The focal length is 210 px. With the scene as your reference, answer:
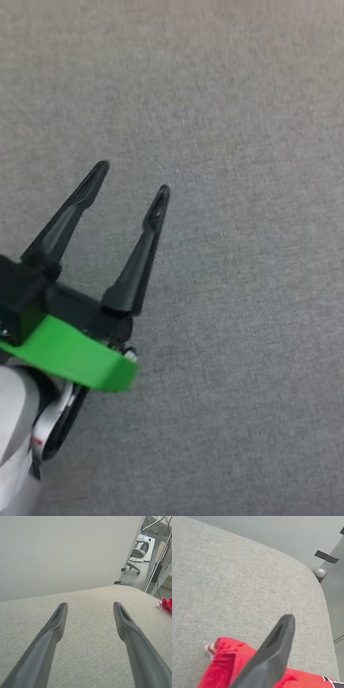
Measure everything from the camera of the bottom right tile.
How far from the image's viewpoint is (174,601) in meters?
0.251

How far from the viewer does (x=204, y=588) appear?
0.896ft

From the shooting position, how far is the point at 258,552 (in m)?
0.359

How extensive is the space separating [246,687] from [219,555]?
10.46 inches

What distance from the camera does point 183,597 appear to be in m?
0.256

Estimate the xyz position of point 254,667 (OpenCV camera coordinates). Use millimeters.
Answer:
(-1, 23, 77)

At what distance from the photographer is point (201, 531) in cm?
33.5

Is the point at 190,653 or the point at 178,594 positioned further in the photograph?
the point at 178,594

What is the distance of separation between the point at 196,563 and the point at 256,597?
0.082 m

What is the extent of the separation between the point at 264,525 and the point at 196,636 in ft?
1.182

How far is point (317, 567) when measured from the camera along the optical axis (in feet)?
1.926

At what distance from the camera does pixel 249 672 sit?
0.247ft

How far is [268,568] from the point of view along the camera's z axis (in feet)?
1.118

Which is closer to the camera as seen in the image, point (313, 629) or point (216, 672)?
point (216, 672)

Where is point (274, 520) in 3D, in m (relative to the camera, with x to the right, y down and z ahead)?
(0.036, -0.191, 0.499)

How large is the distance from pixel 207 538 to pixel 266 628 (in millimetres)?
158

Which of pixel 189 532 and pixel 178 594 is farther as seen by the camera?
pixel 189 532

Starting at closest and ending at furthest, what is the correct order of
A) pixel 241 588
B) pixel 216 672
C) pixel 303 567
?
pixel 216 672 < pixel 241 588 < pixel 303 567

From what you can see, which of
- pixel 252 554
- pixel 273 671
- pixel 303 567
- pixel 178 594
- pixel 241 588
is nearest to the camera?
pixel 273 671

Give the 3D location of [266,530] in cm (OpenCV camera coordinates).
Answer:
(1.9, -17.5, 52.4)

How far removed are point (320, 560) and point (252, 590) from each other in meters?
0.333

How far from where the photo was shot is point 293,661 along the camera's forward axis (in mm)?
257

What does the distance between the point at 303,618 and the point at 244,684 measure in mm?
248
